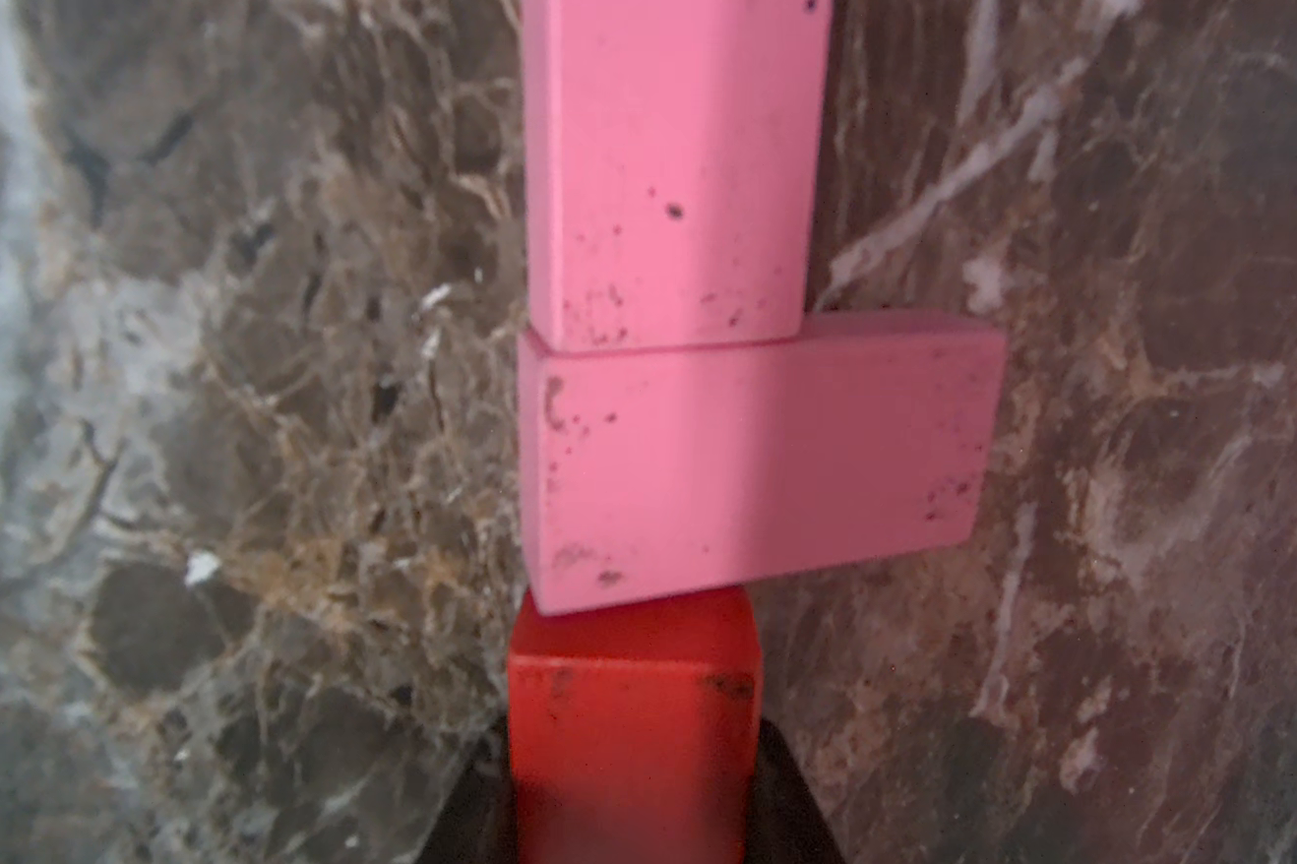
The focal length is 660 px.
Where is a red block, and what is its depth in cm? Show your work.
Location: (635, 686)
Edge pixels: (509, 768), (754, 768)
Size in pixels = 754 − 509 = 245 px
True size ≈ 2.9 cm
Depth = focal length × true size ÷ size in pixels = 660 × 2.9 ÷ 245 = 7.8 cm
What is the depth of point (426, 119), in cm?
7.2
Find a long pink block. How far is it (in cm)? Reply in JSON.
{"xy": [687, 53], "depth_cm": 6.4}
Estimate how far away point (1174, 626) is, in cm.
14.0
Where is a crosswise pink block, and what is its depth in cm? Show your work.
Location: (758, 463)
Edge pixels: (758, 345), (772, 577)
Size in pixels = √((772 − 758)² + (577 − 345)²) = 232 px
True size ≈ 2.9 cm
Depth = focal length × true size ÷ size in pixels = 660 × 2.9 ÷ 232 = 8.2 cm
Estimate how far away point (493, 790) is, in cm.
7.8
